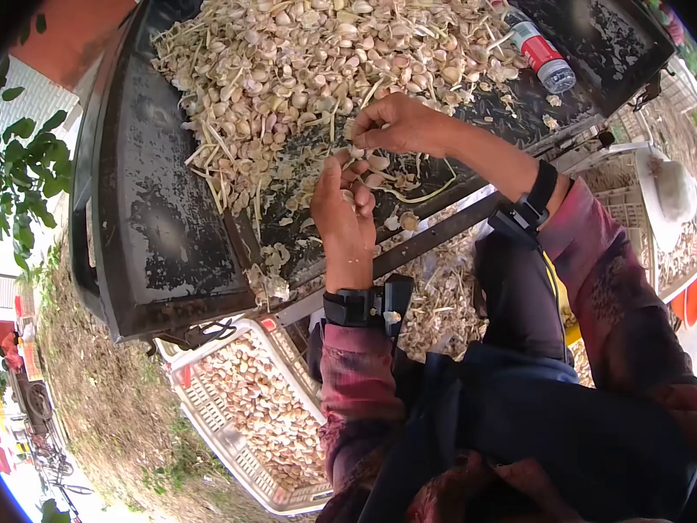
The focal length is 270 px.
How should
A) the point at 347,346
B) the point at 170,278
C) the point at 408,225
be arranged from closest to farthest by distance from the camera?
the point at 170,278 < the point at 347,346 < the point at 408,225

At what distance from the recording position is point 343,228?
27.5cm

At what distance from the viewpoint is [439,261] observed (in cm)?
74.7

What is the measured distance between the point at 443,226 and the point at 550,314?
24.6 cm

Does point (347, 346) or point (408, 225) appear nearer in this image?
point (347, 346)

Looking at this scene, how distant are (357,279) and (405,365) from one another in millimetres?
208

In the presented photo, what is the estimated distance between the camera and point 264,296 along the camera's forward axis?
373 millimetres

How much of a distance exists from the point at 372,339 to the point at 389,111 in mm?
250

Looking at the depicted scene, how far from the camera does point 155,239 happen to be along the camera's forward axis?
226mm

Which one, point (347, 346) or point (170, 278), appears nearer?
point (170, 278)

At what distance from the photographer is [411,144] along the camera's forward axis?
24.2cm

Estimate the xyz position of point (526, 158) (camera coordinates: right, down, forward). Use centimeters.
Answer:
(17.6, -10.5, 20.9)

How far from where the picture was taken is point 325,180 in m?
0.285

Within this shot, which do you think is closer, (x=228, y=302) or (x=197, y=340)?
(x=197, y=340)

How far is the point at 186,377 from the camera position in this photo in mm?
589

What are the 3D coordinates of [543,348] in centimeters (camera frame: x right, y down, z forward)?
(33.2, 14.7, 34.8)

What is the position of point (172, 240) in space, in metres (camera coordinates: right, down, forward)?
(-0.193, -0.024, 0.247)

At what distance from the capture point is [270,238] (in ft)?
1.246

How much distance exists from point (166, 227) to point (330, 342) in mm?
227

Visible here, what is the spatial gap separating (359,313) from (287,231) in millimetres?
165

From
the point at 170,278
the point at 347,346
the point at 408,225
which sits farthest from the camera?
the point at 408,225

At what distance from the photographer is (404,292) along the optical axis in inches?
11.59

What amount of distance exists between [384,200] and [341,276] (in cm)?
12.4
